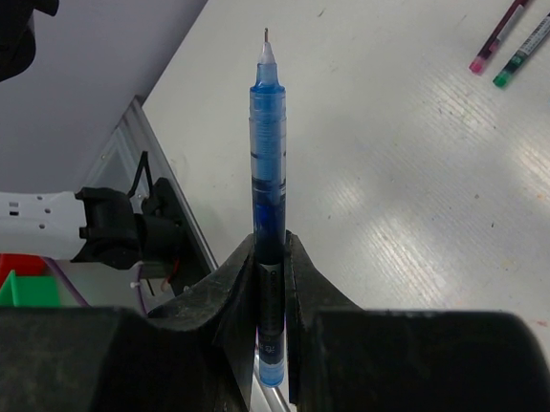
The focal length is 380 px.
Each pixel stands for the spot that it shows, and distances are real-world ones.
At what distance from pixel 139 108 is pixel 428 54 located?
1.662 feet

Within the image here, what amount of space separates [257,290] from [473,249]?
246mm

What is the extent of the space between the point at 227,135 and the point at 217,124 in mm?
28

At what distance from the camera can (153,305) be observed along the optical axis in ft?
1.86

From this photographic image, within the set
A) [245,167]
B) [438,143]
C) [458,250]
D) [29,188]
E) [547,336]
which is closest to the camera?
[547,336]

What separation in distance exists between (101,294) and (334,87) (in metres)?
0.54

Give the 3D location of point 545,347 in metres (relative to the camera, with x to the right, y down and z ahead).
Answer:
(0.195, 0.102, 0.265)

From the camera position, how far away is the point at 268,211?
0.356ft

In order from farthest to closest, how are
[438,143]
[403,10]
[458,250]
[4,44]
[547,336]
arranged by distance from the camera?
[403,10], [438,143], [458,250], [547,336], [4,44]

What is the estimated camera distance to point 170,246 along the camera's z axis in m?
0.51

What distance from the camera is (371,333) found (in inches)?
1.34

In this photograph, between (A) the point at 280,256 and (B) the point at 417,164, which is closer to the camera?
(A) the point at 280,256

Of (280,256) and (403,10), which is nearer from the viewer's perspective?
(280,256)

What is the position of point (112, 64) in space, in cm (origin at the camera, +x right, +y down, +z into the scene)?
(-27.0, -23.5, 62.1)

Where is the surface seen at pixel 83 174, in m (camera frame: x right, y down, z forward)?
(-0.385, -0.064, 0.762)

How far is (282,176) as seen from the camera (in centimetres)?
10.6

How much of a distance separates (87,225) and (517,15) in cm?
46.5

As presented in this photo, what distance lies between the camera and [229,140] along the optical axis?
51.0 centimetres

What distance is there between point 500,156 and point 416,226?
8.9cm

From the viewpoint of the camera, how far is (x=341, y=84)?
0.40 m

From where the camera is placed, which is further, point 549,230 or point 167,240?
point 167,240

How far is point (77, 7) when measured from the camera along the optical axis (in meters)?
0.54

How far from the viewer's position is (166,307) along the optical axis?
82mm
